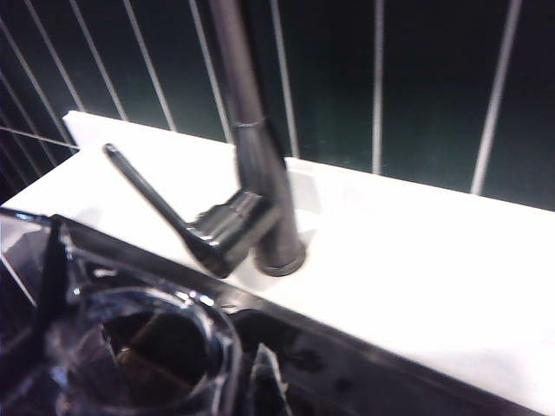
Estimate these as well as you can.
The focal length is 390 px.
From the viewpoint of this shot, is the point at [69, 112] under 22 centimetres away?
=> no
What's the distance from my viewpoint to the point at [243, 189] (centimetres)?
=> 29.0 centimetres
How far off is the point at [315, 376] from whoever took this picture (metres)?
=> 0.264 metres
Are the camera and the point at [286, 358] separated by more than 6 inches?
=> yes
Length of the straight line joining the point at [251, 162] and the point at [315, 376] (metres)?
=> 0.151 metres
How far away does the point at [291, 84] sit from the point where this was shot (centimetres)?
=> 32.5 centimetres
